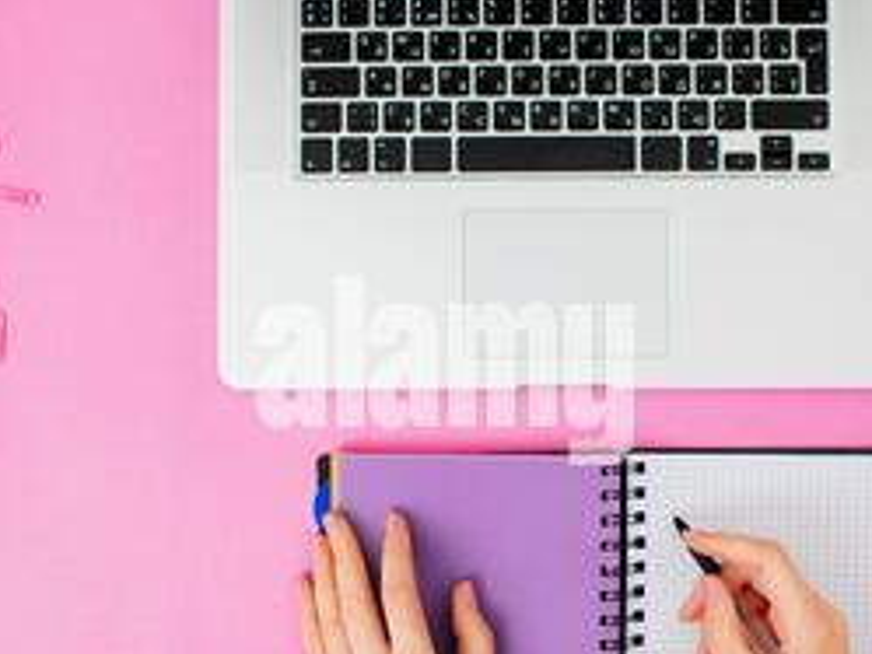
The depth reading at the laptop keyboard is 81.1 centimetres.
